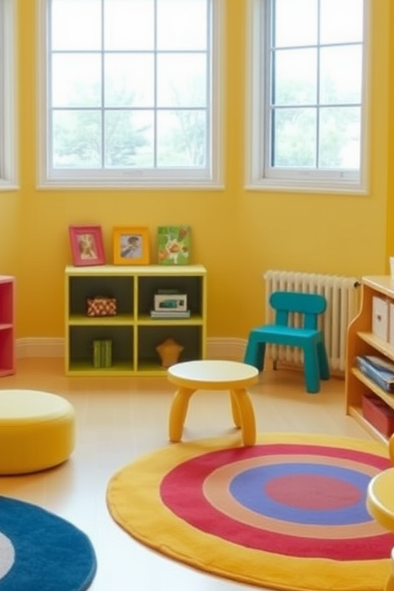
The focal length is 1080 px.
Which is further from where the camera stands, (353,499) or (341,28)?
(341,28)

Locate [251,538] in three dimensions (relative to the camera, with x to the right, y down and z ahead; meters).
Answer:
(0.19, 0.86, 3.90)

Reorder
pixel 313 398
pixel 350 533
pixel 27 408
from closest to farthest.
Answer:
pixel 350 533
pixel 27 408
pixel 313 398

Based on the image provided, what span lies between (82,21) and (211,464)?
3194 millimetres

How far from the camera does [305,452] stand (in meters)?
4.94

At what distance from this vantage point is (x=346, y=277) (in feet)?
20.5

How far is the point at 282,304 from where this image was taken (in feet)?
20.6

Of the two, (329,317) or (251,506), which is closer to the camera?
(251,506)

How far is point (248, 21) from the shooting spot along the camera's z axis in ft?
21.5

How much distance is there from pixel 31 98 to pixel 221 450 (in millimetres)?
2772

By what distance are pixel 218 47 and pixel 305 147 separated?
0.82 m

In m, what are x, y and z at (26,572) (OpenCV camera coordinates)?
(-0.56, 0.91, 3.59)

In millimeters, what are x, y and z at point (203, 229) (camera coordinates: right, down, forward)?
(41, -413, 6783)

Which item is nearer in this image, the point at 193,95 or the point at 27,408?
the point at 27,408

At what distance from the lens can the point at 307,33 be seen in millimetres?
6417

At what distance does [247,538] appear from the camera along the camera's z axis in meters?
3.89

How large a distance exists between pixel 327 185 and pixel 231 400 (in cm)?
166

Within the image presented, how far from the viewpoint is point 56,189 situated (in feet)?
21.9

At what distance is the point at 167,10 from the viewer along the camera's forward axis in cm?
666

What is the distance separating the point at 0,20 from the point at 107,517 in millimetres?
3582

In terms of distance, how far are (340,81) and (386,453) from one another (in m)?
2.36

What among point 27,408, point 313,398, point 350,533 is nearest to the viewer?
point 350,533

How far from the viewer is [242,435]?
5.04 m
